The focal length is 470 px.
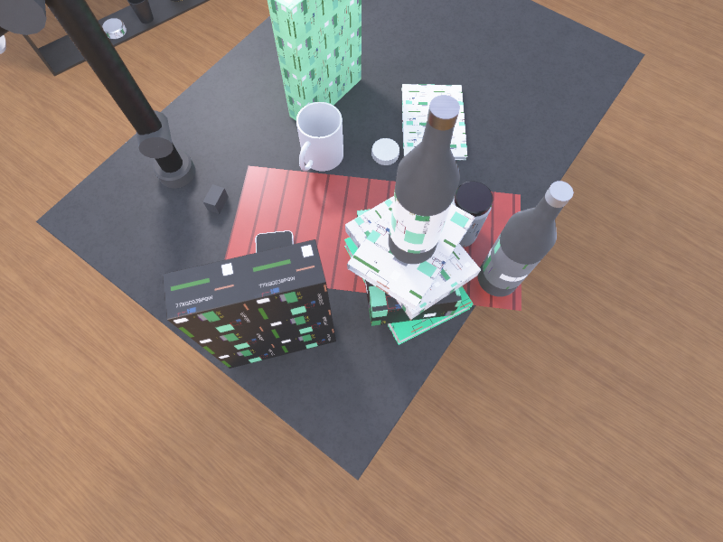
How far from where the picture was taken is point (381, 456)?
135.0 cm

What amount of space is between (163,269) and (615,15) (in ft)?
7.068

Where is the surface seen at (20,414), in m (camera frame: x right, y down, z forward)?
(-0.998, 0.419, 1.388)

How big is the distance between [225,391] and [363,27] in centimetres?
106.7

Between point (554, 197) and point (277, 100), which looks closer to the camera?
point (554, 197)

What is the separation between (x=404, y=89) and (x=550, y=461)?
108.3 centimetres

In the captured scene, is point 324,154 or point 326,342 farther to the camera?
point 324,154

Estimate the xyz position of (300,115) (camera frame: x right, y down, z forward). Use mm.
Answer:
(-117, -299, 908)

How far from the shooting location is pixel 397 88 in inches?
41.89

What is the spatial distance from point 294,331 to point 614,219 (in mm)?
1382

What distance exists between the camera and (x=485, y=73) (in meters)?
1.082

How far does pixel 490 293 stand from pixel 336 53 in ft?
1.807

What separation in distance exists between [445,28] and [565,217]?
2.711ft

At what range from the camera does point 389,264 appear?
2.389 feet

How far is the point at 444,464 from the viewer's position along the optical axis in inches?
52.88

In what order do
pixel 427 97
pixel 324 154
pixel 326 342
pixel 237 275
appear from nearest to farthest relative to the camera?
pixel 237 275 → pixel 326 342 → pixel 324 154 → pixel 427 97

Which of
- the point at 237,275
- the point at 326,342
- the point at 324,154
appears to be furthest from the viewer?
the point at 324,154

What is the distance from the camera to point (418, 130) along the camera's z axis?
1.004 metres

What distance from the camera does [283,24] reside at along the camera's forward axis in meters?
0.796

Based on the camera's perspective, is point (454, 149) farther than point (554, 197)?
Yes

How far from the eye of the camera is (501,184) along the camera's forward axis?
968 millimetres

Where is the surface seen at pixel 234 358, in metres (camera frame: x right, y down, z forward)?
(-0.206, 0.141, 0.769)

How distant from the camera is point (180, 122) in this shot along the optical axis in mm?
1023
